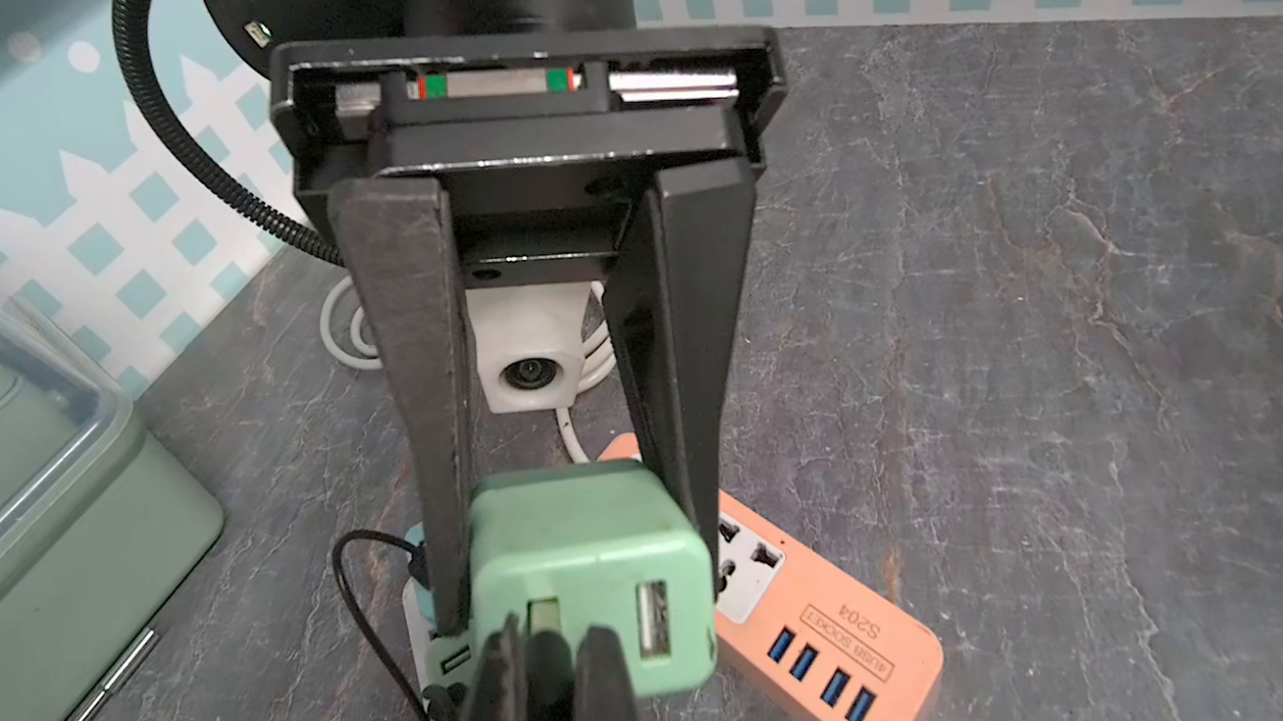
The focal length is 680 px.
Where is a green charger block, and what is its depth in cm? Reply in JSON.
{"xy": [605, 604], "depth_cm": 11.5}
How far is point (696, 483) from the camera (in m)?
0.129
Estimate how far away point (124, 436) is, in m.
0.348
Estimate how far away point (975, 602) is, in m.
0.273
